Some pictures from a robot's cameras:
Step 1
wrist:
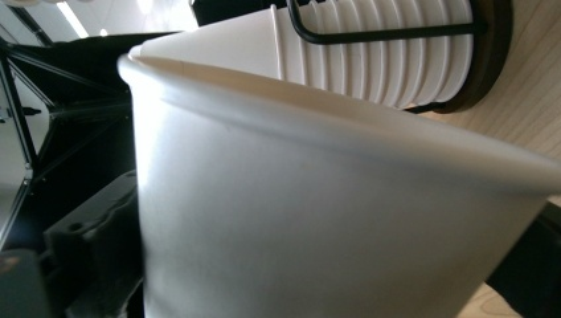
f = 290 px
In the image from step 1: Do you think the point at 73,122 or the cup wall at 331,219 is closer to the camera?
The cup wall at 331,219.
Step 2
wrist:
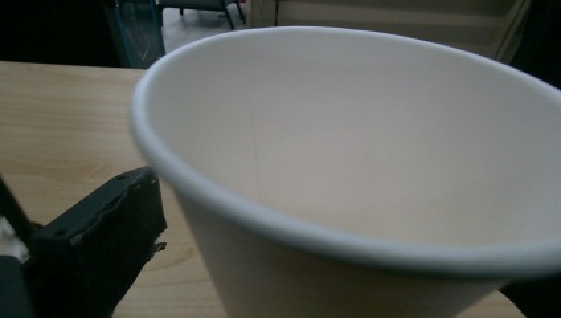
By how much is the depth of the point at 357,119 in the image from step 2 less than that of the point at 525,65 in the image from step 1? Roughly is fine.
6 centimeters.
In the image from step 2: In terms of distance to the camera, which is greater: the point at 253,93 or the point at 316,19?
The point at 316,19.
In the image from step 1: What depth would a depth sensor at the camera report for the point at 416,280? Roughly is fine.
5 centimeters.
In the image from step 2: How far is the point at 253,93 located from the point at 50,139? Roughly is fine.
22 centimeters.
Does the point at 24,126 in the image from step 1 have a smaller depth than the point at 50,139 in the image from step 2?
No.
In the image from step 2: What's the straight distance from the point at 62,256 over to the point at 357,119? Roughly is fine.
9 centimeters.
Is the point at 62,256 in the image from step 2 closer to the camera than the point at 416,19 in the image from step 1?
Yes.
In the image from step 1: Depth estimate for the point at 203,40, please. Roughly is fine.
20 centimeters.
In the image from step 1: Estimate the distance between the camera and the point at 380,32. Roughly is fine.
18 centimeters.
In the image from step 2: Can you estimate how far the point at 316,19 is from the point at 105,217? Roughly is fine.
143 centimeters.
